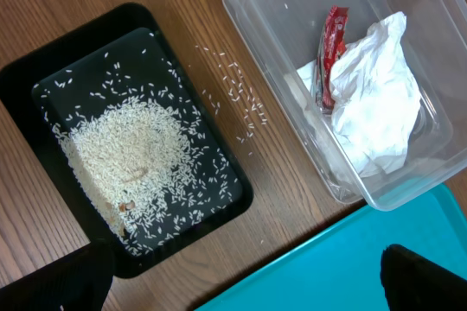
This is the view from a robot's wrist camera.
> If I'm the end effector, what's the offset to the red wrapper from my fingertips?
Right: 10.0 cm, up: 4.3 cm, forward: 29.6 cm.
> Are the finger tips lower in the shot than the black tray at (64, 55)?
Yes.
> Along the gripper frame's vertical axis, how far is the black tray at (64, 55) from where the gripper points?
Up: 3.5 cm.
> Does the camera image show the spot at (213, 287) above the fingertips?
No.
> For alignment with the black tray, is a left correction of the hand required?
Yes.
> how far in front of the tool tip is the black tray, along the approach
~27.8 cm.
